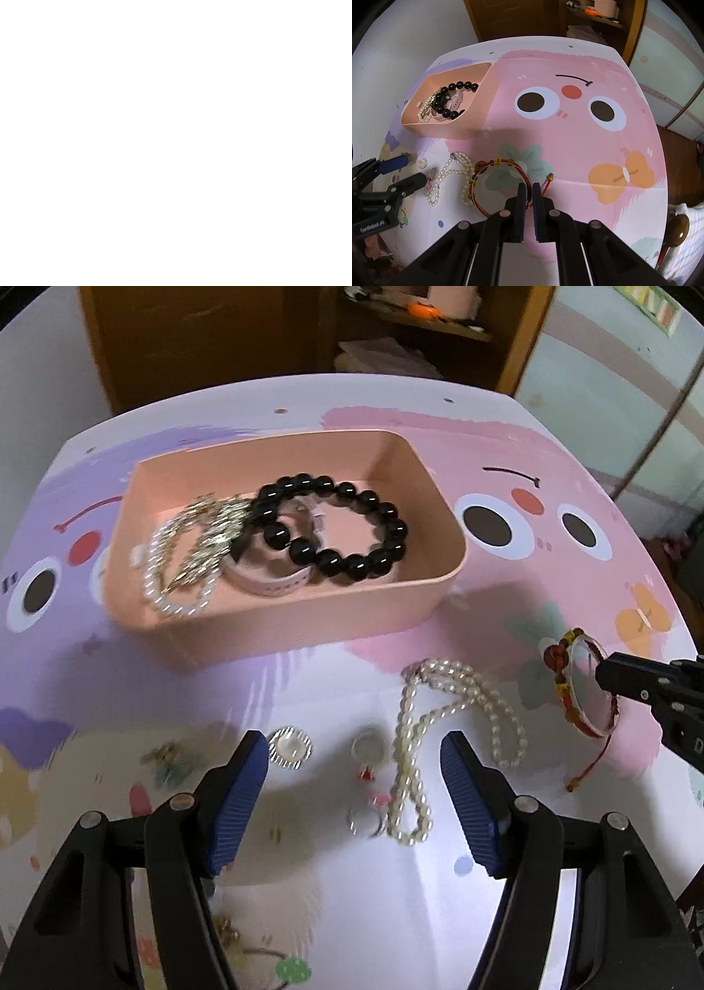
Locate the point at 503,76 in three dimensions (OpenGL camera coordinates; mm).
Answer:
(-48, 145, -229)

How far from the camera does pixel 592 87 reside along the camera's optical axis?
0.20m

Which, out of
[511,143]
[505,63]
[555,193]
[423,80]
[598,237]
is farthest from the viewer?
[423,80]

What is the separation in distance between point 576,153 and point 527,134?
0.222 feet

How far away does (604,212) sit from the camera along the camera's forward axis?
127 millimetres

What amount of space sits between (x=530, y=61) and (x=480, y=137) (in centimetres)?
19.8

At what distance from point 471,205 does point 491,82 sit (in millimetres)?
178

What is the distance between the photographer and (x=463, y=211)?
5.66 inches

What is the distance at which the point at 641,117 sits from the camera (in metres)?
0.17

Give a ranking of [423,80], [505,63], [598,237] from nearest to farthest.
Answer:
[598,237], [505,63], [423,80]

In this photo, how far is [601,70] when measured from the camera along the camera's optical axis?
219mm

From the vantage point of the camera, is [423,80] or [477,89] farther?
[423,80]

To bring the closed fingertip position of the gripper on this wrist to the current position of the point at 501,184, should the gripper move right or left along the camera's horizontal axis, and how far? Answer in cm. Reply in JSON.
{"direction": "left", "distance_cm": 3.2}

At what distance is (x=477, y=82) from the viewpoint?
227 mm

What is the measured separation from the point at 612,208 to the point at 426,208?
0.26 meters

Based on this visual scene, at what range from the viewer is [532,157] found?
0.533 feet

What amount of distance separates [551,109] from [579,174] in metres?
0.10

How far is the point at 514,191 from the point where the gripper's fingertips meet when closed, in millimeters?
28

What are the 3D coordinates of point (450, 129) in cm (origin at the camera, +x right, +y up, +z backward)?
(-10.3, 2.9, -15.6)

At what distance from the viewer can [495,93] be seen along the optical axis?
209mm

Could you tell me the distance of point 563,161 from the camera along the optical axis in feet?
0.51

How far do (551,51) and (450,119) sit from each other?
10.68 inches

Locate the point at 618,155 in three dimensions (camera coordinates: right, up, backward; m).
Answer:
(0.120, -0.005, -0.151)

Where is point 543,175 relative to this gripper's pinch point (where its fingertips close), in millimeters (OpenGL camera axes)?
(17, 9, -23)

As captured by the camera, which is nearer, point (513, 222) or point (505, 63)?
point (513, 222)

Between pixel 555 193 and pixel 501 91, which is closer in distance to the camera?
pixel 555 193

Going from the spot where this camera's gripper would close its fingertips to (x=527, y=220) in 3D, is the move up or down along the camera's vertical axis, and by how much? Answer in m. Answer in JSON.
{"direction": "down", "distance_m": 0.039}
